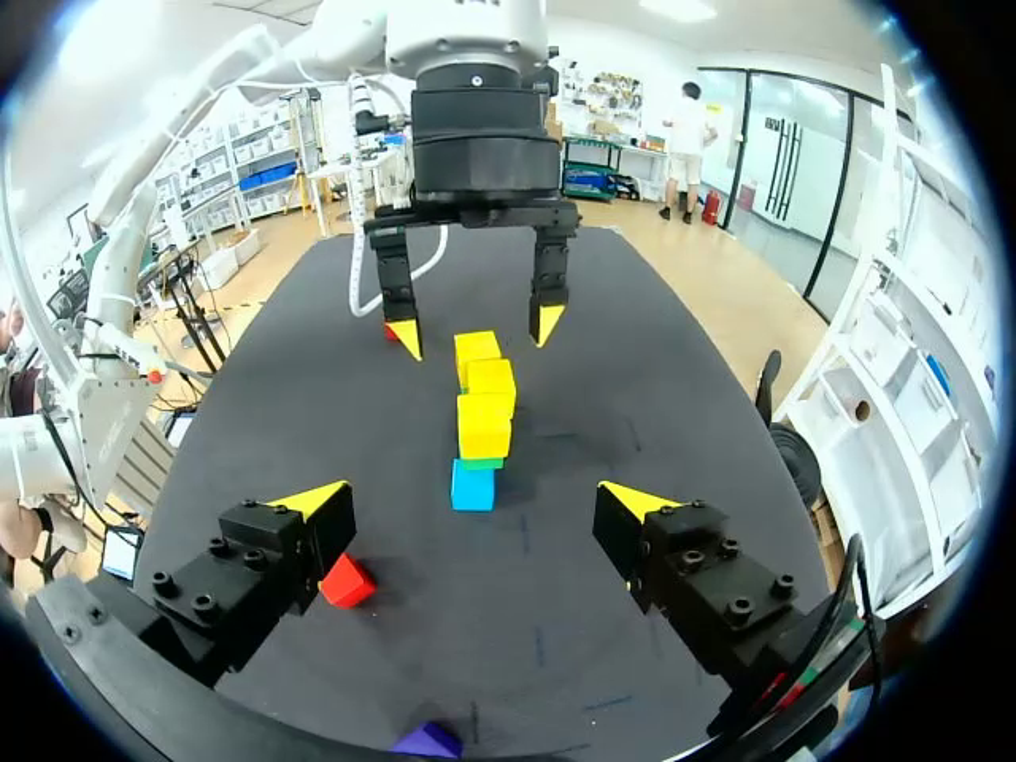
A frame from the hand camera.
Suppose a radar at the camera lens pinged once. Would the echo off the yellow cube near [478, 345] arrive after the echo off the red cube near [346, 586]?
=> yes
Suppose a depth sensor's output is colored so far things are bright and near things are dark. Which of the yellow cube near [478, 345] or the red cube near [346, 586] shows up darker?
=> the red cube
